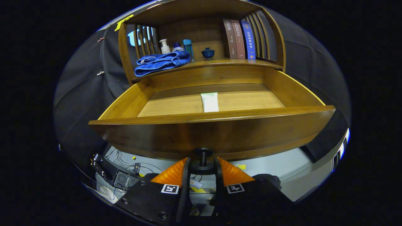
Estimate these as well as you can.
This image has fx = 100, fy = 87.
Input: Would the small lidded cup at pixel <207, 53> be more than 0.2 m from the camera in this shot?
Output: yes
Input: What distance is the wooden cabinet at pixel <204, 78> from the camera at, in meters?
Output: about 0.389 m
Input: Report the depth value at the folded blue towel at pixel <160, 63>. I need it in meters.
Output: about 0.260 m
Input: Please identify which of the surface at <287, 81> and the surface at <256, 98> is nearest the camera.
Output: the surface at <287, 81>
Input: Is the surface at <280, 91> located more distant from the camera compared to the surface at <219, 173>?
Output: yes
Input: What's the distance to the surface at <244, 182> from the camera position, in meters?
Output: about 0.064 m
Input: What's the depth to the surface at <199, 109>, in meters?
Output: about 0.290 m
